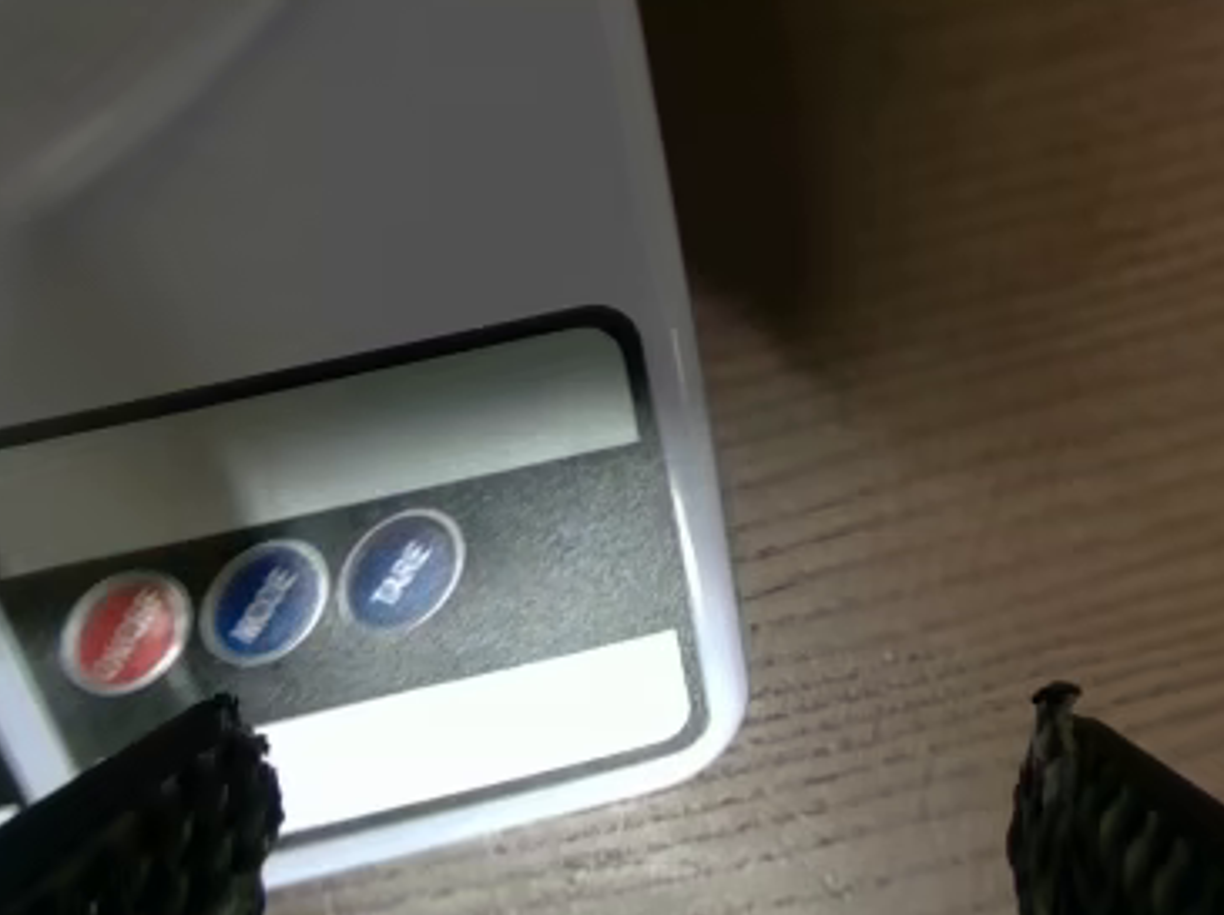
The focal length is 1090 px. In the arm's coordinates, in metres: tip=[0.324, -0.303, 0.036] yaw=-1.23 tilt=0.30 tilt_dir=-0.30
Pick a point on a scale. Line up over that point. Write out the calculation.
Scale: pixel (142, 390)
Going straight down, the gripper lands at: (603, 654)
Gap right in the image ~ -0.044 m
Gap up in the image ~ 0.032 m
Image right, in the arm's axes = (cos(yaw), sin(yaw)) = (cos(-1.23), sin(-1.23)) = (0.334, -0.942)
Image up, in the arm's axes = (-sin(yaw), cos(yaw)) = (0.942, 0.334)
Move = gap right * image right + gap up * image up = -0.044 * (0.334, -0.942) + 0.032 * (0.942, 0.334) = (0.015, 0.052) m
Goal = tip + move = (0.324, -0.303) + (0.015, 0.052) = (0.339, -0.251) m
Length of the move = sqrt(0.015**2 + 0.052**2) = 0.054 m
Lined up before moving (within 0.02 m)? 0.054 >= 0.02, so no
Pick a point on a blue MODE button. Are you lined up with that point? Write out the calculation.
Blue MODE button: pixel (400, 574)
Going straight down, the gripper lands at: (603, 654)
Gap right in the image ~ -0.022 m
Gap up in the image ~ 0.011 m
Image right, in the arm's axes = (cos(yaw), sin(yaw)) = (cos(-1.23), sin(-1.23)) = (0.334, -0.942)
Image up, in the arm's axes = (-sin(yaw), cos(yaw)) = (0.942, 0.334)
Move = gap right * image right + gap up * image up = -0.022 * (0.334, -0.942) + 0.011 * (0.942, 0.334) = (0.003, 0.024) m
Goal = tip + move = (0.324, -0.303) + (0.003, 0.024) = (0.327, -0.279) m
Length of the move = sqrt(0.003**2 + 0.024**2) = 0.024 m
Lined up (within 0.02 m)? 0.024 >= 0.02, so no
